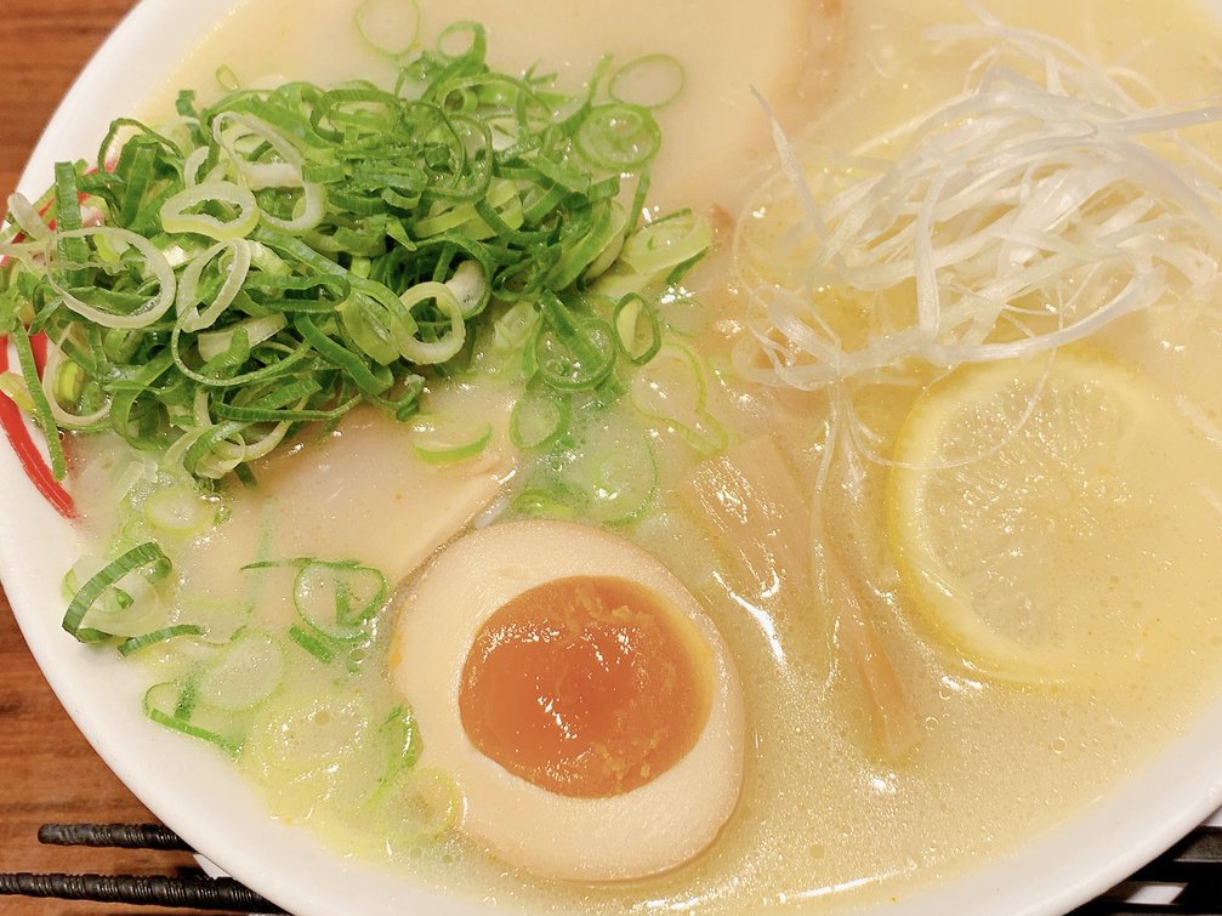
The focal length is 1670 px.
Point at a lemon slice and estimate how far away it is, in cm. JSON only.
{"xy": [1043, 512], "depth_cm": 24.7}
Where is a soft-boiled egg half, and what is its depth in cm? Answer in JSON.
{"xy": [570, 700], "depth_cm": 22.9}
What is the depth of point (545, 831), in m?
0.225
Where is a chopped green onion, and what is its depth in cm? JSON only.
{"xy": [112, 580], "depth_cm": 23.4}
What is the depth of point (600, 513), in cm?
25.2
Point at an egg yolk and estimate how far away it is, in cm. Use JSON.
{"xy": [584, 687], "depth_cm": 22.8}
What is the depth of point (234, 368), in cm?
24.1
